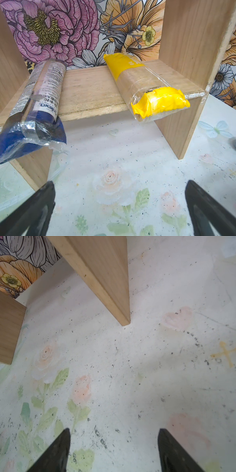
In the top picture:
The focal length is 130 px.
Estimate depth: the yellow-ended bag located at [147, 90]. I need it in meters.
approx. 0.19 meters
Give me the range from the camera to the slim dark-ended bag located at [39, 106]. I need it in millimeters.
approx. 178 millimeters
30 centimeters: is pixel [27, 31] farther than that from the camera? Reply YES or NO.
YES
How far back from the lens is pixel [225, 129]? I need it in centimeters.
approx. 47 centimeters
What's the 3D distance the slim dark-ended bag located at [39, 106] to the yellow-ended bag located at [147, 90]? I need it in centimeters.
approx. 15 centimeters
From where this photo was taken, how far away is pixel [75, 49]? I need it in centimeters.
approx. 48 centimeters
